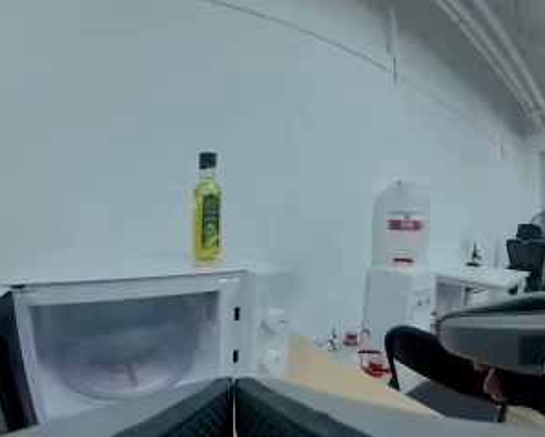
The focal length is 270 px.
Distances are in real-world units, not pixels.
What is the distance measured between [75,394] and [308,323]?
120.9 centimetres

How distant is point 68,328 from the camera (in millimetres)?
470

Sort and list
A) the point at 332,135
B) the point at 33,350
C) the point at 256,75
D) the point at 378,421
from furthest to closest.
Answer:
the point at 332,135
the point at 256,75
the point at 33,350
the point at 378,421

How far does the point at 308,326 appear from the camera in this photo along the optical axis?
1.375 m

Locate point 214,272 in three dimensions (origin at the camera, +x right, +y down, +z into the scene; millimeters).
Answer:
(-86, 80, 399)

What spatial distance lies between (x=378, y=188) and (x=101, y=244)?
1520 mm

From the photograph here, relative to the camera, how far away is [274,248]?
49.72 inches

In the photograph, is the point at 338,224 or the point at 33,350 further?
the point at 338,224

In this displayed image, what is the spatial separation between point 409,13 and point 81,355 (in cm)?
307.9

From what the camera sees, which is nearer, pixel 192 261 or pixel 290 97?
pixel 192 261

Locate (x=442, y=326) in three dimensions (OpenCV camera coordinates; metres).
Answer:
(0.119, 0.072, 0.171)

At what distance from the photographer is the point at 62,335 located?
454 mm

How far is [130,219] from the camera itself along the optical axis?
0.929m

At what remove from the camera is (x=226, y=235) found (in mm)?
1138

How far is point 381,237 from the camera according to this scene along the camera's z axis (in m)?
1.597

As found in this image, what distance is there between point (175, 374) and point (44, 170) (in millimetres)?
850

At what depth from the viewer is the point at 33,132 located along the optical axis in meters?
0.742

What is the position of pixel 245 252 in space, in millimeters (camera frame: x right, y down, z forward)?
(-117, 146, 1181)

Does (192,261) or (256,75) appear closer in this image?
(192,261)

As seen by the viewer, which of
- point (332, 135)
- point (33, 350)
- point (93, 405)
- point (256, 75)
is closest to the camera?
point (33, 350)

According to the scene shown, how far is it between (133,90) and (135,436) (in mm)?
1158

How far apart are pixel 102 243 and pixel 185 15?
1.046 m

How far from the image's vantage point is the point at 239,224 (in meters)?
1.170
